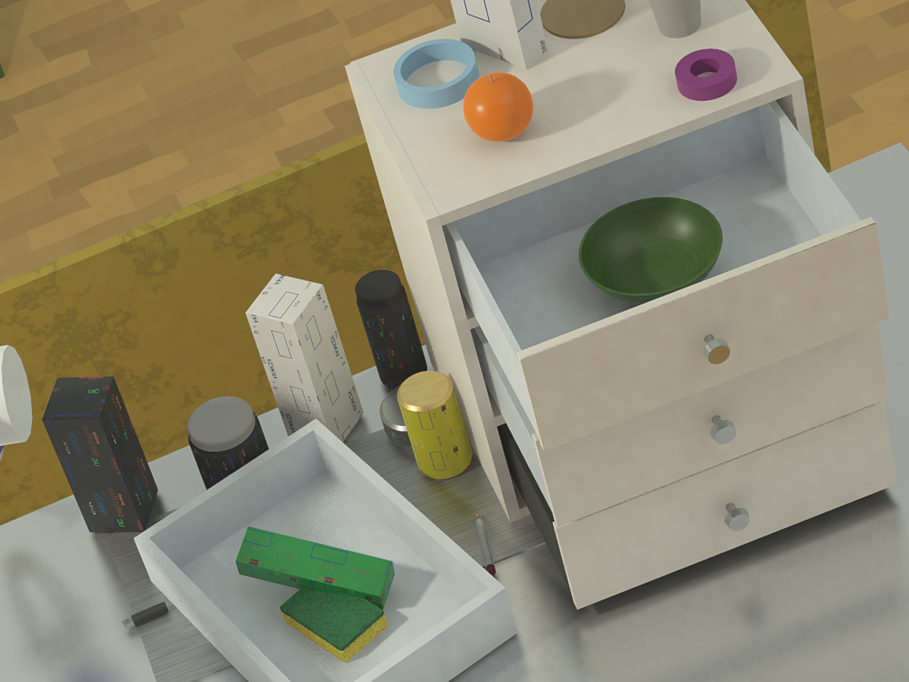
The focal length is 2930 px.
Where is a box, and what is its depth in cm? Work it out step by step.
Pixel: (313, 566)
Edges: (240, 549), (390, 585)
Apparent span = √((390 - 240)² + (585 - 549)²) = 154 px
Actual span ≈ 17.7 cm
Depth = focal length · actual span / apparent span = 2930 · 17.7 / 154 = 336.8 cm
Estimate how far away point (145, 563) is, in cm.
339.4
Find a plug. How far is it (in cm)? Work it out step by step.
Pixel: (145, 615)
Edges: (123, 625), (166, 607)
Apparent span = √((166 - 123)² + (625 - 607)²) = 47 px
Actual span ≈ 5.3 cm
Depth = focal length · actual span / apparent span = 2930 · 5.3 / 47 = 330.4 cm
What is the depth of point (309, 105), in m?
5.259
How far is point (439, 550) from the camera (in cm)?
328.3
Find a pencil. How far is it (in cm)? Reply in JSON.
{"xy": [485, 545], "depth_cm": 334.3}
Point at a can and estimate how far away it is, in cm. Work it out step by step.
Pixel: (435, 424)
Edges: (419, 373), (451, 477)
Apparent span = √((451 - 419)² + (477 - 373)²) = 109 px
Actual span ≈ 13.2 cm
Depth = focal length · actual span / apparent span = 2930 · 13.2 / 109 = 354.8 cm
